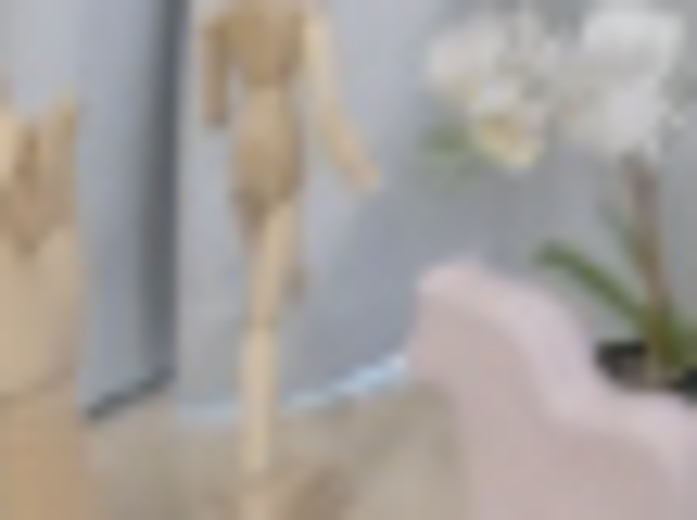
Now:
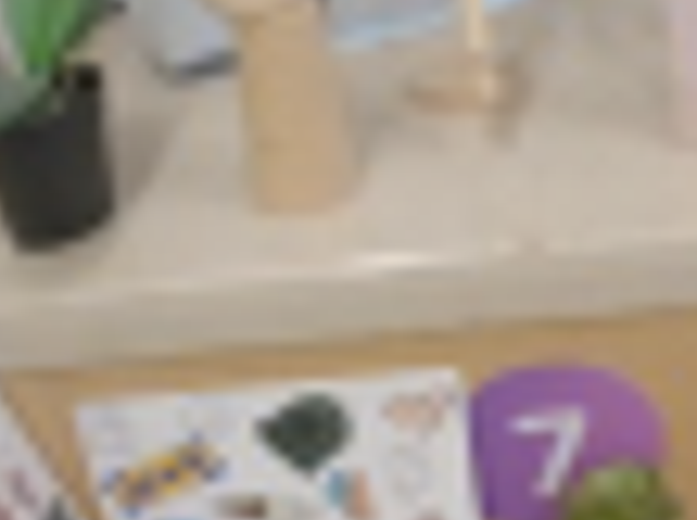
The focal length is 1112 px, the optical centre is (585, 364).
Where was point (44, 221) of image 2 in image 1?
out of view
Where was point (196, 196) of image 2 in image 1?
out of view
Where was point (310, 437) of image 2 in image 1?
out of view
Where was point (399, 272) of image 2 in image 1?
out of view
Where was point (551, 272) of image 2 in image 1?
out of view
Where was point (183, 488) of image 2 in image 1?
out of view
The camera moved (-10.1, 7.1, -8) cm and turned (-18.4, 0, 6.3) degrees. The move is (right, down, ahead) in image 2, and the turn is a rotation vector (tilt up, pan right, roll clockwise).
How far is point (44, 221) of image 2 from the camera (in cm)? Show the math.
Match in image 1: out of view, so can't triangulate
Depth ≈ 54.3 cm
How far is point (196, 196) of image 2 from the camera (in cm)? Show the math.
Match in image 1: out of view, so can't triangulate
Depth ≈ 59.4 cm
